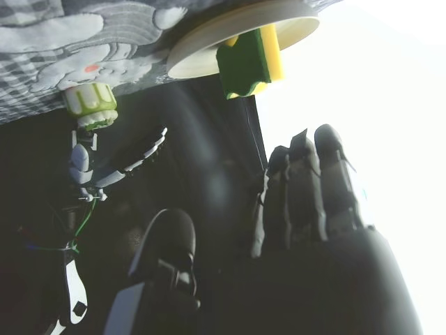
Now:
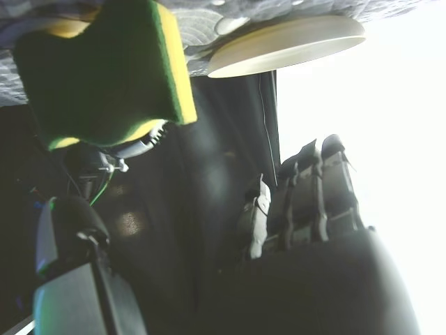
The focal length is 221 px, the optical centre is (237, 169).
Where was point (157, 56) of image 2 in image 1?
moved
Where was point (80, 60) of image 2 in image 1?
moved
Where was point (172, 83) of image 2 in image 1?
moved
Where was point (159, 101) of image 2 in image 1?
moved
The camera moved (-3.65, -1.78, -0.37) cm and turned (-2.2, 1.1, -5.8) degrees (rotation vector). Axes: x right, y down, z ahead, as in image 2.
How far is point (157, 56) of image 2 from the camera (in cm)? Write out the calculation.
Same point in image 1: it moved, so can't triangulate
Depth by eye ≈ 10.1 cm
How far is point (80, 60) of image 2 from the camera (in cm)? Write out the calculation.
Same point in image 1: it moved, so can't triangulate
Depth by eye ≈ 10.6 cm
